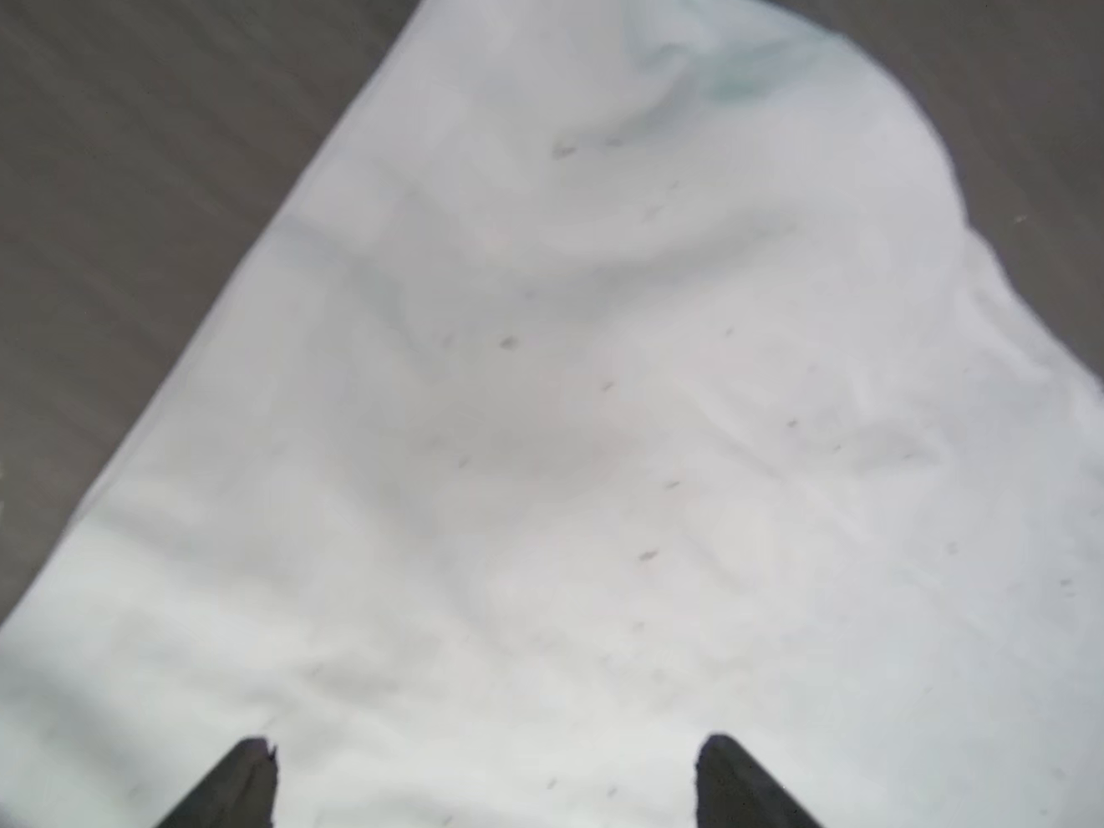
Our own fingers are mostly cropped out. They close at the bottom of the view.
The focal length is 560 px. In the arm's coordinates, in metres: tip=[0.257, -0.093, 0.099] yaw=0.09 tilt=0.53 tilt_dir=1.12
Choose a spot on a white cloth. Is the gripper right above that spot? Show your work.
White cloth: pixel (623, 448)
Where the gripper would land: (386, 626)
Offset right in the image ≈ 0.082 m
Offset up in the image ≈ 0.052 m
Image right, in the arm's axes = (cos(yaw), sin(yaw)) = (cos(0.09), sin(0.09)) = (0.996, 0.090)
Image up, in the arm's axes = (-sin(yaw), cos(yaw)) = (-0.090, 0.996)
Move = offset right × image right + offset up × image up = 0.082 × (0.996, 0.090) + 0.052 × (-0.090, 0.996) = (0.077, 0.059) m
New position = tip + move = (0.257, -0.093) + (0.077, 0.059) = (0.334, -0.034) m
Distance to move = √(0.077² + 0.059²) = 0.097 m
Lined up (within 0.02 m)? 0.097 ≥ 0.02, so no
